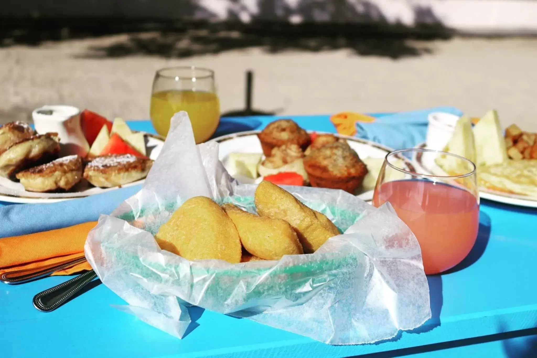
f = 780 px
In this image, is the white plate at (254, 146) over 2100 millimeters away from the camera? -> Nope.
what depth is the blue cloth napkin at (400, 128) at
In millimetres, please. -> About 1167 millimeters.
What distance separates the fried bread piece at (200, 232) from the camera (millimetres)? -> About 680 millimeters.
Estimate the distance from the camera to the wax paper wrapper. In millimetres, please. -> About 659 millimeters.
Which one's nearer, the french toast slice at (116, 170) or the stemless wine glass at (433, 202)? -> The stemless wine glass.
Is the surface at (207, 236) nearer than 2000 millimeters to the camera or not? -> Yep.
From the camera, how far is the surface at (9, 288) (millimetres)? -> About 733 millimeters.
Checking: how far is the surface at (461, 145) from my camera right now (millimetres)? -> About 979 millimeters.
